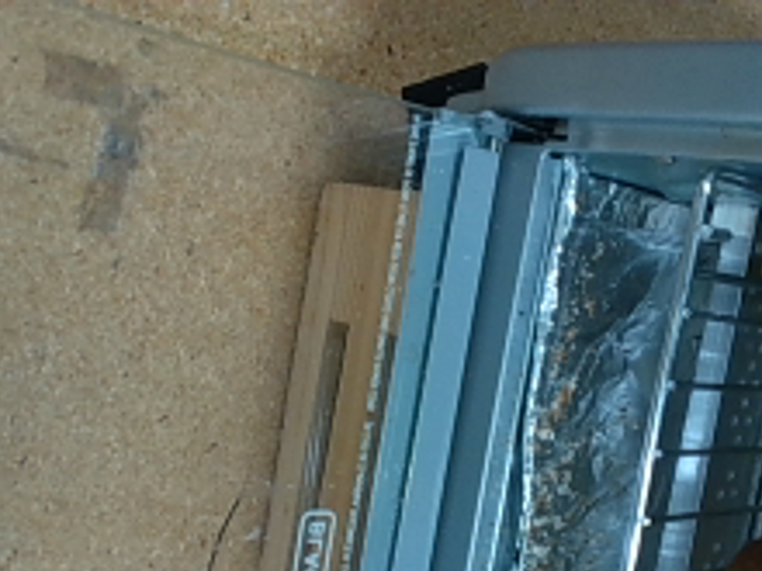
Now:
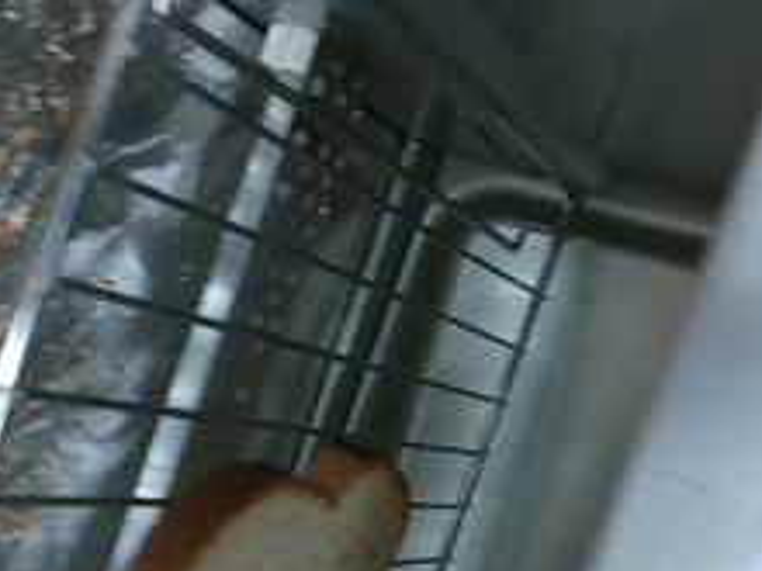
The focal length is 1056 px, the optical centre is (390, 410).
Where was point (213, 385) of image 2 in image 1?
[707, 471]
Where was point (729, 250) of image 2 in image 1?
out of view
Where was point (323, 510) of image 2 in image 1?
out of view
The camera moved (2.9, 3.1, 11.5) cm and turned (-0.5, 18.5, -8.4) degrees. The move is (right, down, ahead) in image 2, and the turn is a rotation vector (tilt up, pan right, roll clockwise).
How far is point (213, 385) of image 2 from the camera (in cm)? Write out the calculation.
In image 1: (707, 471)
Lens distortion: small
With the camera's turn undone = (707, 471) rotated by (0.5, -18.5, 8.4) degrees = (347, 479)
Parallax in x = 347 - 213 = 134 px
Pixels from centre = 347 - 390 = -43 px
Depth = (focal length × move right - pixels from centre × move ahead) / parallax = (1056 × 2.9 - (-43) × 11.5) / 134 = (3062.4 - (-494.5)) / 134 = 3556.9 / 134 = 26.5 cm
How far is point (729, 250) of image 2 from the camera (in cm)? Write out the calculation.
In image 1: out of view, so can't triangulate
Depth by eye ≈ 13.5 cm
